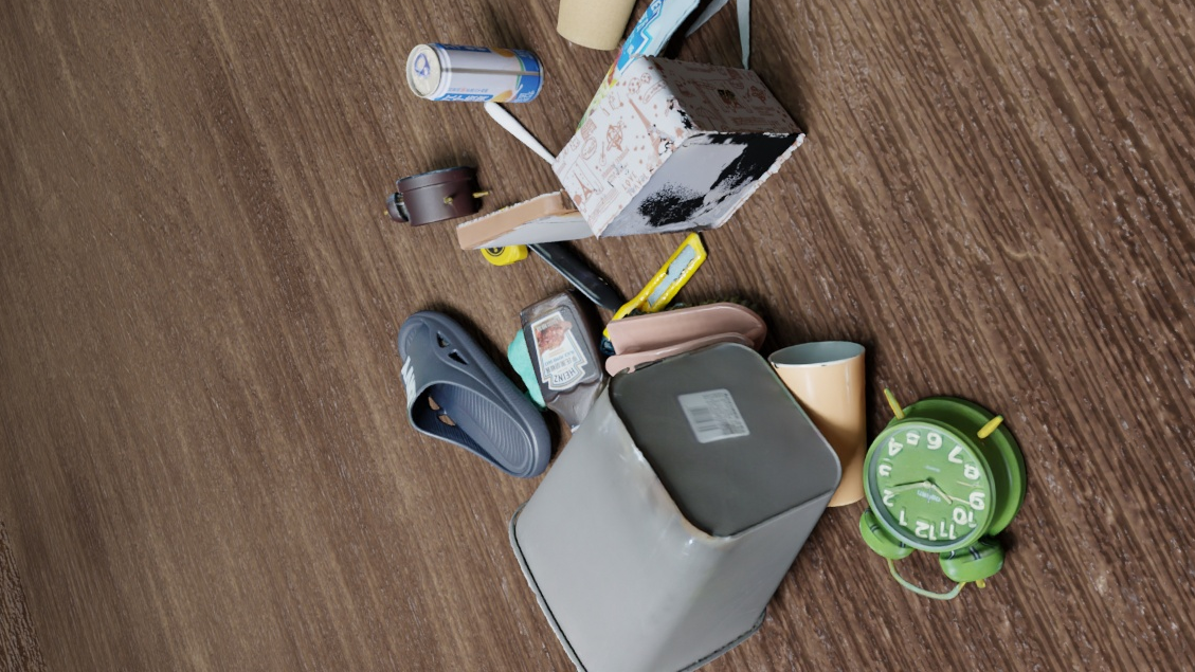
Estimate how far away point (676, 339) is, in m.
0.83
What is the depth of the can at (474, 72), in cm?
95.5
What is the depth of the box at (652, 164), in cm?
82.7
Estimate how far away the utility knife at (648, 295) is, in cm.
91.3
